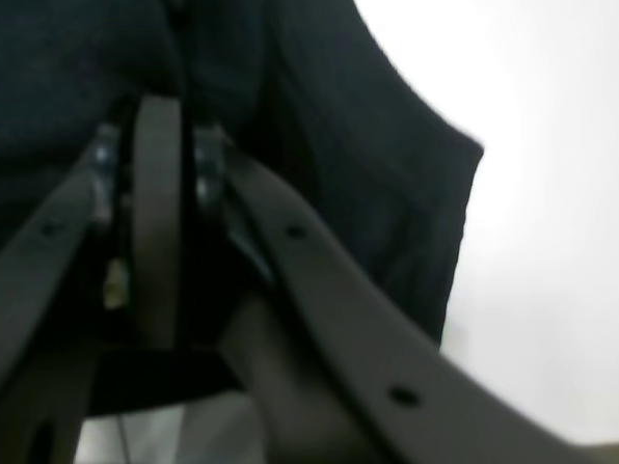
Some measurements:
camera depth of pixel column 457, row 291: 177 millimeters
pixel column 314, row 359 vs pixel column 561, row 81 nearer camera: pixel column 314, row 359
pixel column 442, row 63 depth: 166 millimeters
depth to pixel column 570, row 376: 182 millimeters
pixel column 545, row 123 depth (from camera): 169 millimeters
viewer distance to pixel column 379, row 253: 164 millimeters
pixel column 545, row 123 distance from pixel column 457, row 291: 51 millimeters
